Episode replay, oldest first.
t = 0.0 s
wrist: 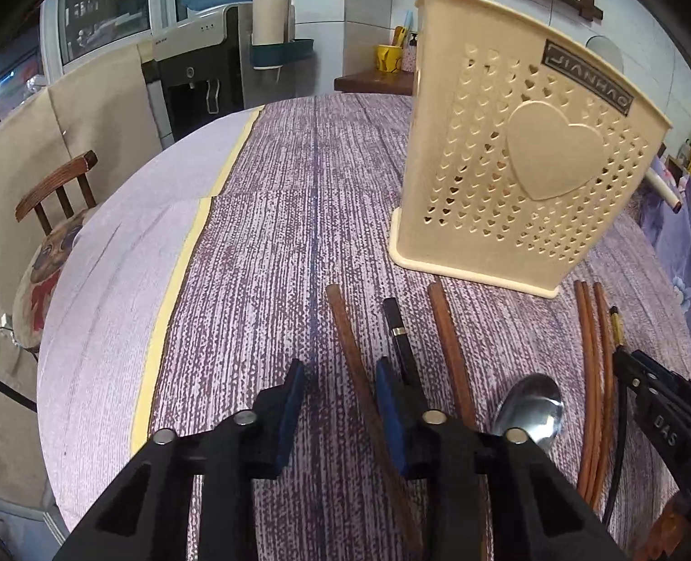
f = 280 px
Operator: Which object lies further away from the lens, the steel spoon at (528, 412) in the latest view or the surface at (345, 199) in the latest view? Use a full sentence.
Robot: For the steel spoon at (528, 412) in the latest view versus the surface at (345, 199) in the latest view, the deeper object is the surface at (345, 199) in the latest view.
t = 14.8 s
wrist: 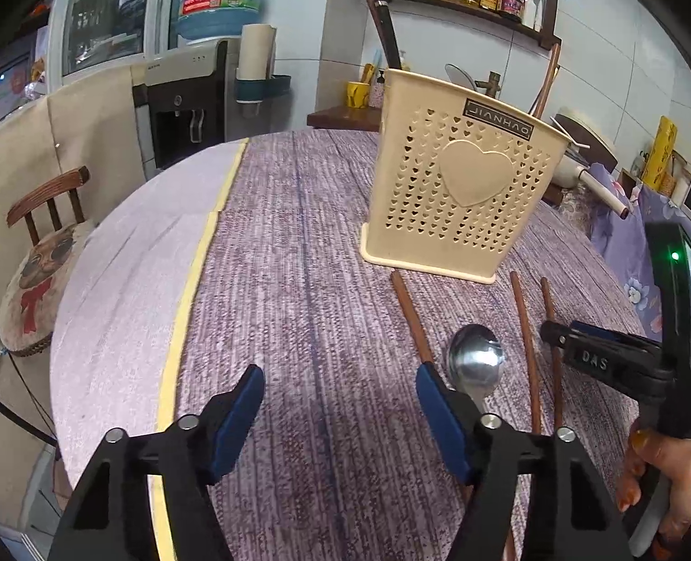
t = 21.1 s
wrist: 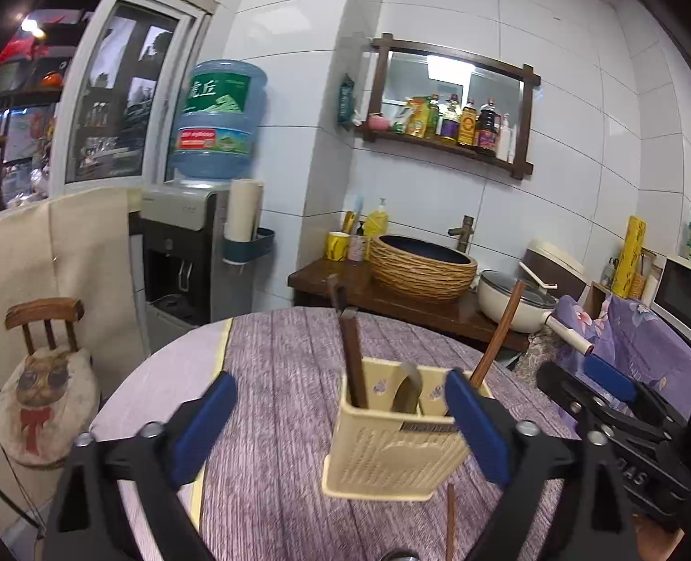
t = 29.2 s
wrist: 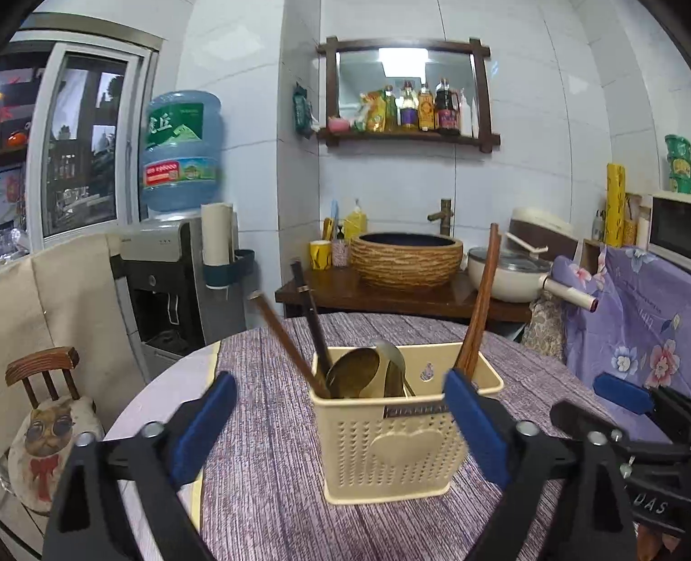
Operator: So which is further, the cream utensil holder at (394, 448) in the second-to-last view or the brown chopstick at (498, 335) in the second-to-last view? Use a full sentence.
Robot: Seen from the camera, of the cream utensil holder at (394, 448) in the second-to-last view and the brown chopstick at (498, 335) in the second-to-last view the further one is the brown chopstick.
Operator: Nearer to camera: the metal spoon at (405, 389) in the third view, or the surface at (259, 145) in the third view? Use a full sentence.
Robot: Comparing how far the metal spoon at (405, 389) in the third view and the surface at (259, 145) in the third view are from the camera, the nearer is the metal spoon at (405, 389) in the third view.
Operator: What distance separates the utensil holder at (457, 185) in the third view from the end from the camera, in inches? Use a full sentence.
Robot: From the lens, the utensil holder at (457, 185) in the third view from the end is about 6.9 inches away.
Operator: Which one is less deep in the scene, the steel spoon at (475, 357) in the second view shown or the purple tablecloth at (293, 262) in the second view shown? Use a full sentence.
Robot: Of the steel spoon at (475, 357) in the second view shown and the purple tablecloth at (293, 262) in the second view shown, the one in front from the camera's view is the steel spoon.
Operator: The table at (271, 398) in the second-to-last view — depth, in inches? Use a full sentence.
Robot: The z-distance from the camera to the table at (271, 398) in the second-to-last view is 14.4 inches.
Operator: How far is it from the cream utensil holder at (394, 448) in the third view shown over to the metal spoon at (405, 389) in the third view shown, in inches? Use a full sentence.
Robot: Taking depth into account, the cream utensil holder at (394, 448) in the third view shown and the metal spoon at (405, 389) in the third view shown are 2.3 inches apart.
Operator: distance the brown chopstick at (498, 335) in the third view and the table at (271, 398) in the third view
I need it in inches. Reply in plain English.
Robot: Straight-line distance, the brown chopstick at (498, 335) in the third view to the table at (271, 398) in the third view: 12.2 inches.
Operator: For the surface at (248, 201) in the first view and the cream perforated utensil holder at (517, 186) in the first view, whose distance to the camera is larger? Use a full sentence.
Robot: Ranking the surface at (248, 201) in the first view and the cream perforated utensil holder at (517, 186) in the first view by depth, the farther comes out as the surface at (248, 201) in the first view.
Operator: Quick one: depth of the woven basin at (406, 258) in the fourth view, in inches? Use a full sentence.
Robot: From the lens, the woven basin at (406, 258) in the fourth view is about 30.0 inches away.
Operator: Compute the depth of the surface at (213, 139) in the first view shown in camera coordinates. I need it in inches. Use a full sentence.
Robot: The depth of the surface at (213, 139) in the first view shown is 11.9 inches.
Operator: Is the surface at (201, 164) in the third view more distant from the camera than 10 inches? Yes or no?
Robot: Yes
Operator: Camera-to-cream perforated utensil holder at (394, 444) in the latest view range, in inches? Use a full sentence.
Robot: The cream perforated utensil holder at (394, 444) in the latest view appears at a camera distance of 7.1 inches.
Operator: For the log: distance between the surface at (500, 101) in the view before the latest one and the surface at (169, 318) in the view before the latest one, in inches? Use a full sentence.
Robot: The distance from the surface at (500, 101) in the view before the latest one to the surface at (169, 318) in the view before the latest one is 61.2 inches.
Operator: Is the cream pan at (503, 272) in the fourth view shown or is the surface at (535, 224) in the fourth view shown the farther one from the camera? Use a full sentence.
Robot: Of the cream pan at (503, 272) in the fourth view shown and the surface at (535, 224) in the fourth view shown, the more remote from the camera is the surface at (535, 224) in the fourth view shown.
